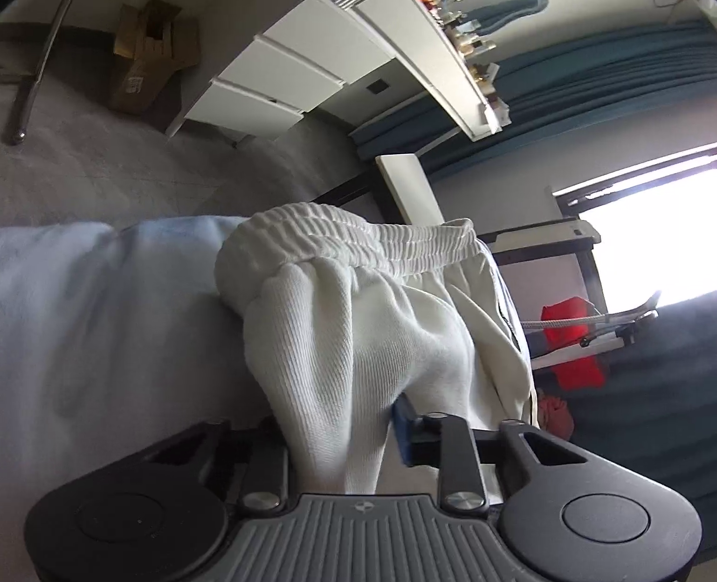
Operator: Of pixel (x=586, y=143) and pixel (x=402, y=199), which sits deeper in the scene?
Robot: pixel (x=586, y=143)
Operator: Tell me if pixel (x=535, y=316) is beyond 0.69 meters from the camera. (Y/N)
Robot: Y
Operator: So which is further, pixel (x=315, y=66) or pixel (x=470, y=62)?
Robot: pixel (x=470, y=62)
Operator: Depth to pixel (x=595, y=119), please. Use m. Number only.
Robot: 1.30
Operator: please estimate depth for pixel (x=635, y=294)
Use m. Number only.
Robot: 1.42
